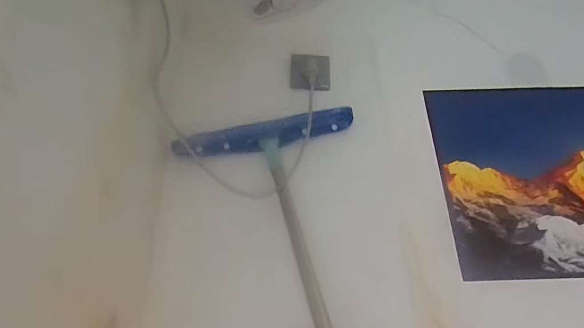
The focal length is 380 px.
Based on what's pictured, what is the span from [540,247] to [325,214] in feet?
1.265

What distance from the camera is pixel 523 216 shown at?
70.3 centimetres

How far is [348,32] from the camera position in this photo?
850 millimetres

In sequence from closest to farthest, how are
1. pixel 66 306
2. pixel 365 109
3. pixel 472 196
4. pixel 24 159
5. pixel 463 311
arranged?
pixel 24 159
pixel 66 306
pixel 463 311
pixel 472 196
pixel 365 109

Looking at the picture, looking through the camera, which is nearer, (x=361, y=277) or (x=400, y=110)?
(x=361, y=277)

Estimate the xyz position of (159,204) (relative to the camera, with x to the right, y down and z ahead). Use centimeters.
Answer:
(-23.7, 7.3, 68.4)

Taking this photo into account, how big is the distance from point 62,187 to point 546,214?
0.779m

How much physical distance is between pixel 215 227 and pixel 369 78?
1.492 ft

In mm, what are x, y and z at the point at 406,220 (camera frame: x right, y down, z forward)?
(213, 104, 707)

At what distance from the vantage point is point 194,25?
0.801 m

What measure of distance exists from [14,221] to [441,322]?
2.013ft

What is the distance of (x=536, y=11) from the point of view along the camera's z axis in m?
0.812

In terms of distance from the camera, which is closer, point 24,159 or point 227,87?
point 24,159

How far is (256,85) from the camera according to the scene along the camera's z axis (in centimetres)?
82.8

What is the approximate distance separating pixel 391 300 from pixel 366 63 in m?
0.494

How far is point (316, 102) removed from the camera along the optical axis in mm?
799

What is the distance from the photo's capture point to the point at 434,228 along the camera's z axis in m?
0.692

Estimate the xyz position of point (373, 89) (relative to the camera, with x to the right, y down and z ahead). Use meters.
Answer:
(0.176, -0.161, 0.821)

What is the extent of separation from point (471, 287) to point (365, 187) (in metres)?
0.251

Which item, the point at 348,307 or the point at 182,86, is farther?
the point at 182,86

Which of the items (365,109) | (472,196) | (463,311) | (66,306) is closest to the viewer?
(66,306)

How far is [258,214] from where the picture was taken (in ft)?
2.682

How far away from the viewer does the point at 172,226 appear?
2.334 feet
